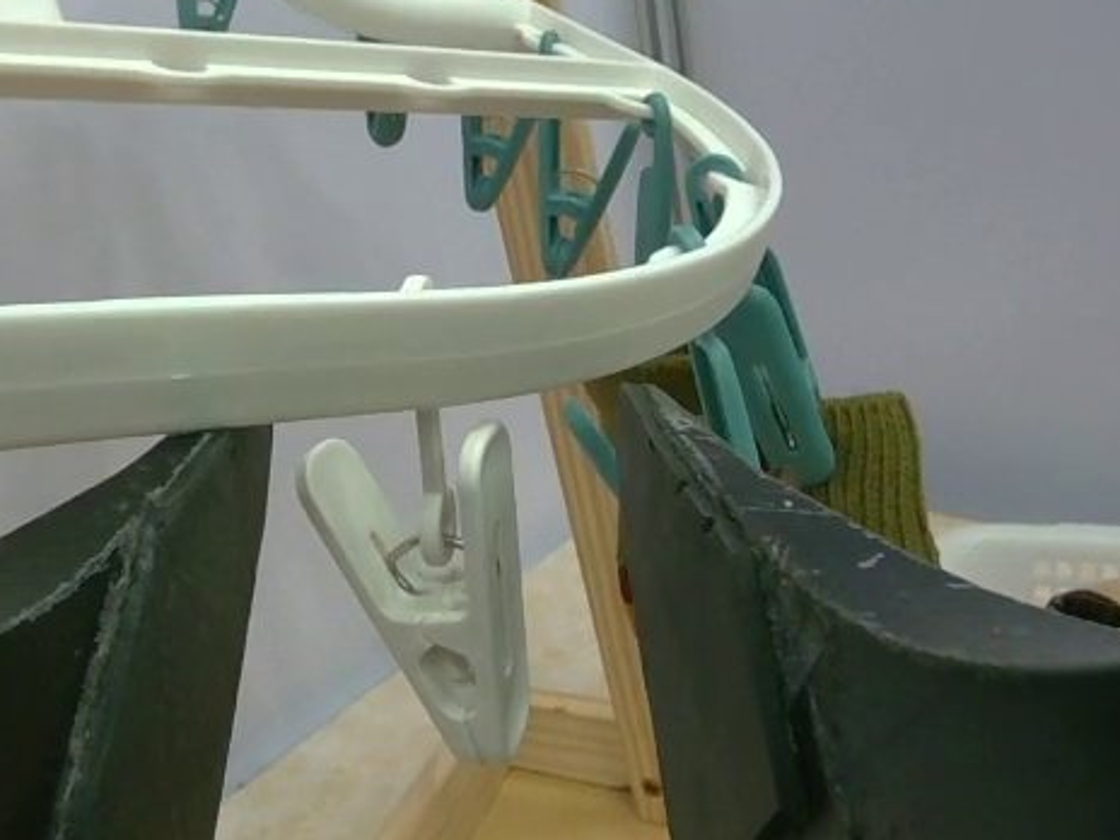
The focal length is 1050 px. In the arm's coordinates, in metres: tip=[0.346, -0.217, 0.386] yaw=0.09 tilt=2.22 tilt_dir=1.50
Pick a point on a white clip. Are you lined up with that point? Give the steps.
White clip: pixel (433, 575)
Going straight down, the gripper lands at: (479, 600)
Offset right in the picture ≈ -0.006 m
Offset up in the picture ≈ 0.001 m
Picture right, in the arm's axes = (cos(yaw), sin(yaw)) = (cos(0.09), sin(0.09)) = (0.996, 0.090)
Picture up, in the arm's axes = (-sin(yaw), cos(yaw)) = (-0.090, 0.996)
Move = offset right × picture right + offset up × picture up = -0.006 × (0.996, 0.090) + 0.001 × (-0.090, 0.996) = (-0.006, 0.000) m
Goal = tip + move = (0.346, -0.217) + (-0.006, 0.000) = (0.340, -0.217) m
Distance to move = √((-0.006)² + 0.000²) = 0.006 m
Lined up (within 0.02 m)? 0.006 < 0.02, so yes
